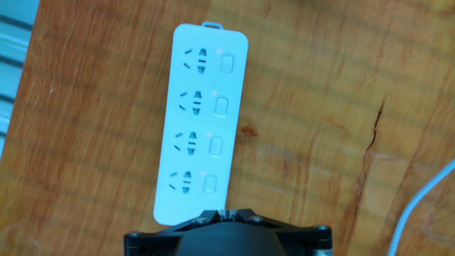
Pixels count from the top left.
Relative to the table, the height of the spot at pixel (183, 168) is 0.029 meters.
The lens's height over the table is 0.358 meters.
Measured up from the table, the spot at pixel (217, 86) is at 0.029 meters.
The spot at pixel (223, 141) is 0.028 meters above the table.
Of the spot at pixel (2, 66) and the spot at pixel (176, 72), the spot at pixel (176, 72) is higher.
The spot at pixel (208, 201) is 0.028 meters above the table.
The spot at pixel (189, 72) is 0.029 meters above the table.
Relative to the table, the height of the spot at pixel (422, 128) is 0.000 meters.
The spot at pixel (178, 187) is 0.029 meters above the table.
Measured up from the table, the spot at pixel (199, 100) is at 0.029 meters.
